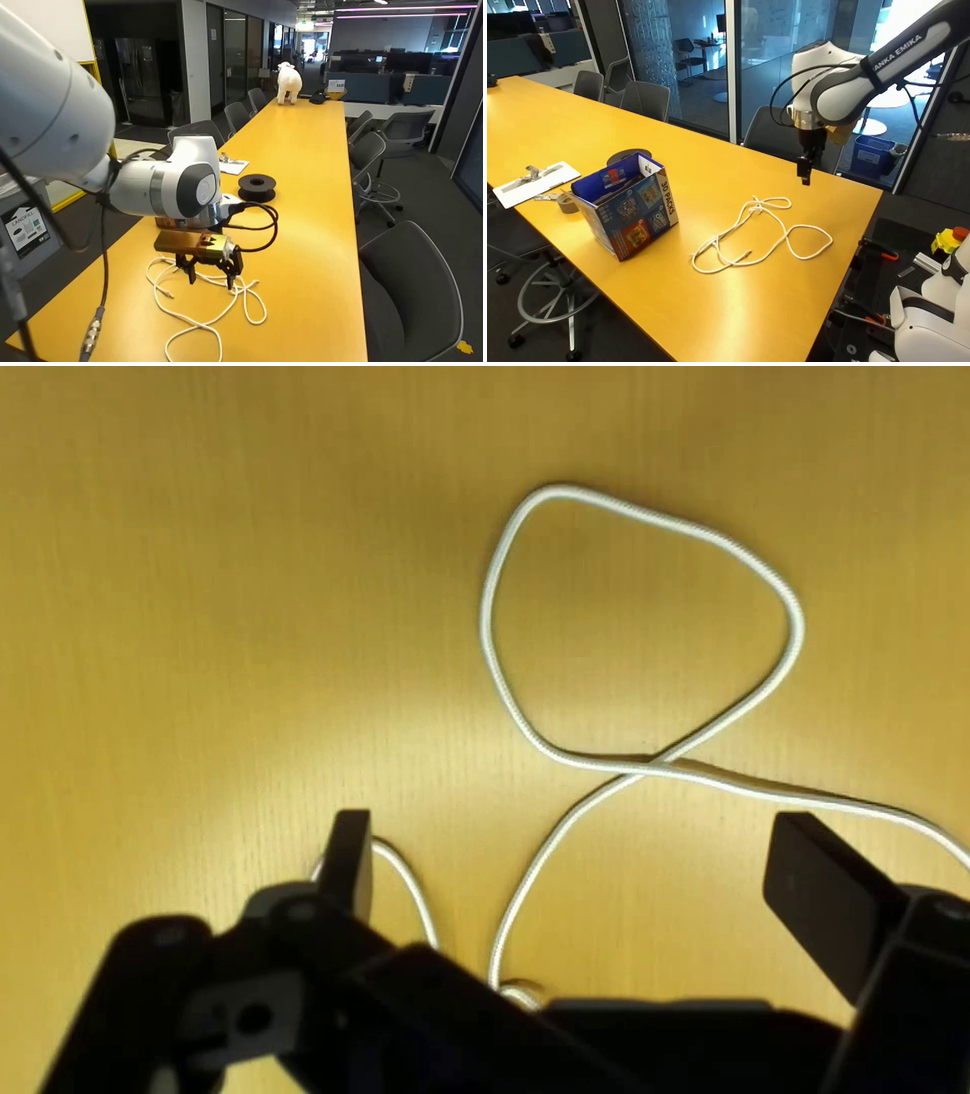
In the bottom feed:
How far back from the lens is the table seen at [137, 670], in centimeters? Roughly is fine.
around 39cm

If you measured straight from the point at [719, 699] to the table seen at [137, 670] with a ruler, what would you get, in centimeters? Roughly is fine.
around 30cm

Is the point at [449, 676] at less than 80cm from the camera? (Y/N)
Y

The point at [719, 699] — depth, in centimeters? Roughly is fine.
around 38cm

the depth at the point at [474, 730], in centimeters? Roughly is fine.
around 38cm

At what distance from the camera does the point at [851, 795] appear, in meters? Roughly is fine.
around 0.38m

